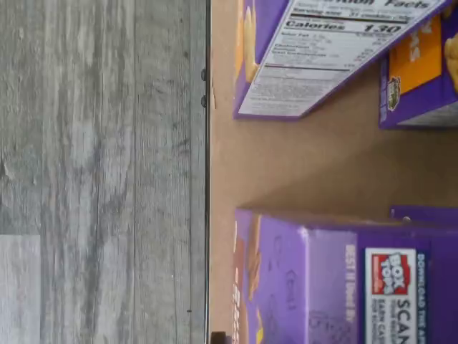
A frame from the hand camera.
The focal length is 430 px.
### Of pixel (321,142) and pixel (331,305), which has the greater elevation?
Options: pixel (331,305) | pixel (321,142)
pixel (331,305)

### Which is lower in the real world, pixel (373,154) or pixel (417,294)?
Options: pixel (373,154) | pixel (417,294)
pixel (373,154)

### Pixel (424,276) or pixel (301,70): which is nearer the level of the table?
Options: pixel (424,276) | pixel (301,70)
pixel (301,70)

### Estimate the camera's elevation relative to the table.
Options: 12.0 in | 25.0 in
12.0 in

